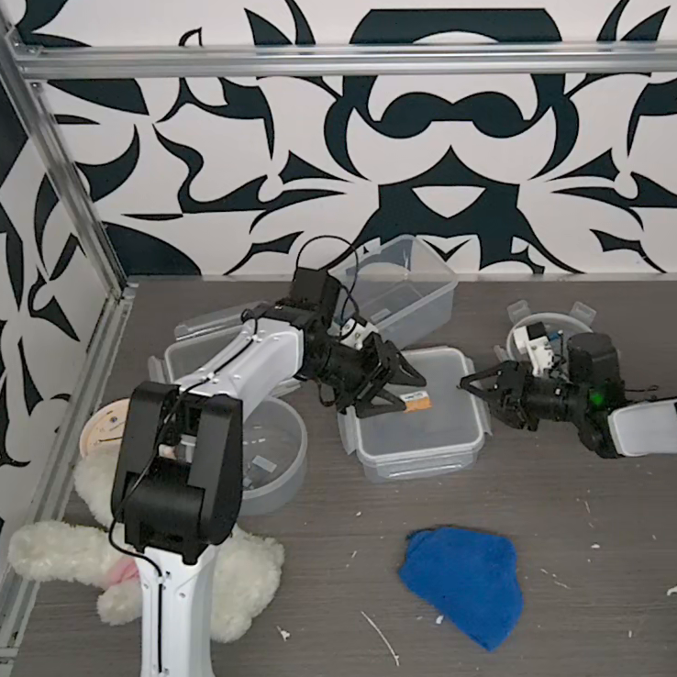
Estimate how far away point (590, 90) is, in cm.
100.5
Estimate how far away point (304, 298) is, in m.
0.843
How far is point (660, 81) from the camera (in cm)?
99.1
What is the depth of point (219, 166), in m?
1.097
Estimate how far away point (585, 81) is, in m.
0.994
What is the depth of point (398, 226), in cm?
115.8
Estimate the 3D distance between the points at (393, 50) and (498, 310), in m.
0.439
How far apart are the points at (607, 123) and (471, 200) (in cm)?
24.2
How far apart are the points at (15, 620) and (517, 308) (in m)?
0.844
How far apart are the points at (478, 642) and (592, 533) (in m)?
0.217
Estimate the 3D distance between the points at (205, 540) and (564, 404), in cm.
51.7
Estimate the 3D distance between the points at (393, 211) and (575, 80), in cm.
35.1
